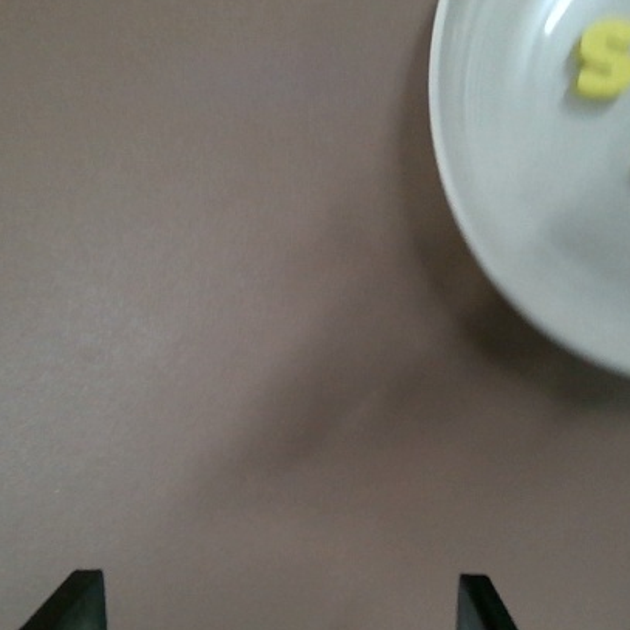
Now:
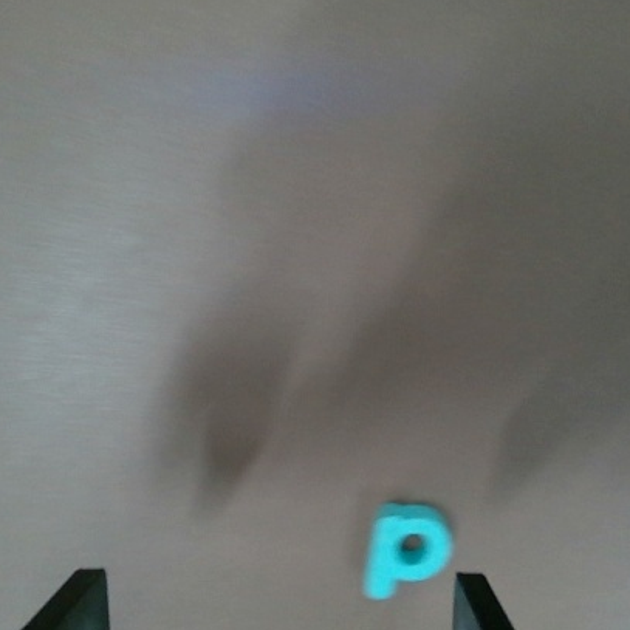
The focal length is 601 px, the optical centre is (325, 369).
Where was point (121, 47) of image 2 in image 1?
[271, 430]
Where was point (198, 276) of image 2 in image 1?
[282, 575]
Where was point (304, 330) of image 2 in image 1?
[344, 624]
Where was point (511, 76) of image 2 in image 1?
[518, 499]
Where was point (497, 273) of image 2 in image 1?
hidden
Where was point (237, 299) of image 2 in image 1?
[304, 595]
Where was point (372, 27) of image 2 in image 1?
[435, 453]
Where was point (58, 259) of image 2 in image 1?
[189, 544]
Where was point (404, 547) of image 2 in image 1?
out of view
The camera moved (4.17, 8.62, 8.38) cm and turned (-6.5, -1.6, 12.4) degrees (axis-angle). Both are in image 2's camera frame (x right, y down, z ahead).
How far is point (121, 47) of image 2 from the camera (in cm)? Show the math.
Match in image 1: (271, 430)
Lens distortion: small
With the camera's turn undone = (271, 430) rotated by (6.5, 1.6, -12.4) degrees = (295, 370)
Parallax in y = 370 - 47 = 323 px
Pixels from centre = 370 - 369 = 1 px
Depth = (focal length * move down - pixels from centre * move ahead) / parallax = (601 * 8.62 - 1 * 8.38) / 323 = (5180.62 - 8.38) / 323 = 5172.24 / 323 = 16.0 cm
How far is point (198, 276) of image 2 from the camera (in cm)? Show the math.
Match in image 1: (282, 575)
Lens distortion: small
With the camera's turn undone = (282, 575) rotated by (6.5, 1.6, -12.4) degrees = (336, 504)
Parallax in y = 504 - 276 = 228 px
Pixels from centre = 504 - 369 = 135 px
Depth = (focal length * move down - pixels from centre * move ahead) / parallax = (601 * 8.62 - 135 * 8.38) / 228 = (5180.62 - 1131.3) / 228 = 4049.32 / 228 = 17.8 cm
